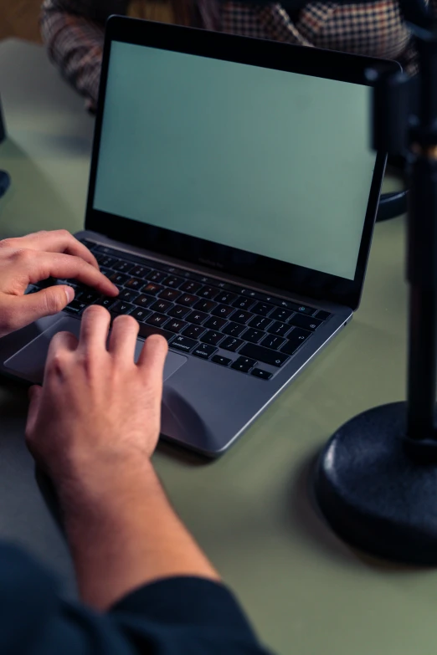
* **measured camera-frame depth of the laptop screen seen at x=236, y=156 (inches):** 38.8
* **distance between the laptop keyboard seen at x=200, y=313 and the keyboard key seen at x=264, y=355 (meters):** 0.085
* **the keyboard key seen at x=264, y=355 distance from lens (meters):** 0.909
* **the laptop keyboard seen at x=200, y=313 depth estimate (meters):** 0.966
